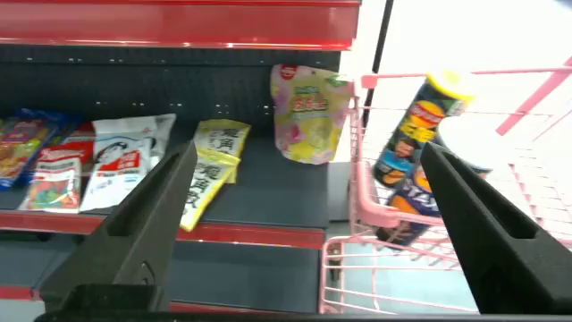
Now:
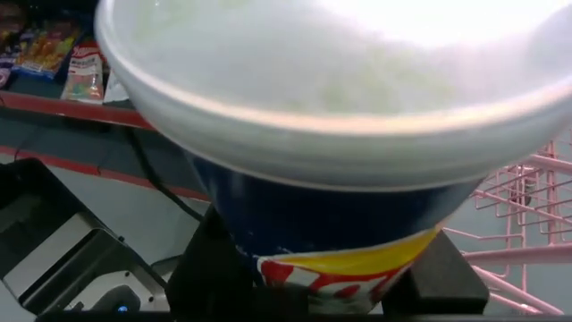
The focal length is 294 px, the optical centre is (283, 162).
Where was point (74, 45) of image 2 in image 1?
[42, 147]
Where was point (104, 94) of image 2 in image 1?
[81, 201]
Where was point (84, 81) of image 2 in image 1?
[55, 188]
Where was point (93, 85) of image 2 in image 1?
[68, 192]
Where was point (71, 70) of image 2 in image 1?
[39, 176]
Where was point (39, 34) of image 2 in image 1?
out of view
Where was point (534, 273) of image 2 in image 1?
out of view
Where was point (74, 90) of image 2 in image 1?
[40, 199]
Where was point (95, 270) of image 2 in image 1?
out of view
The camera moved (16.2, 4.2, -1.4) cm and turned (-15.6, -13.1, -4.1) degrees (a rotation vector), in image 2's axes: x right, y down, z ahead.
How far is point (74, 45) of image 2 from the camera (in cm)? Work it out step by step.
Match in image 1: (42, 147)
Lens distortion: small
Without the rotation = (42, 147) rotated by (15.6, 13.1, 4.1) degrees = (133, 58)
Shift in x = 133 - 74 = 59 px
Pixels from centre = 133 - 283 = -150 px
Depth = (focal length * move right - pixels from centre * move ahead) / shift = (294 * 16.2 - (-150) * (-1.4)) / 59 = (4762.8 - 210) / 59 = 4552.8 / 59 = 77.2 cm
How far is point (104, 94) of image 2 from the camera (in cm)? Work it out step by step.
Match in image 1: (81, 201)
Lens distortion: small
Without the rotation = (81, 201) rotated by (15.6, 13.1, 4.1) degrees = (168, 110)
Shift in x = 168 - 104 = 64 px
Pixels from centre = 168 - 283 = -115 px
Depth = (focal length * move right - pixels from centre * move ahead) / shift = (294 * 16.2 - (-115) * (-1.4)) / 64 = (4762.8 - 161) / 64 = 4601.8 / 64 = 71.9 cm
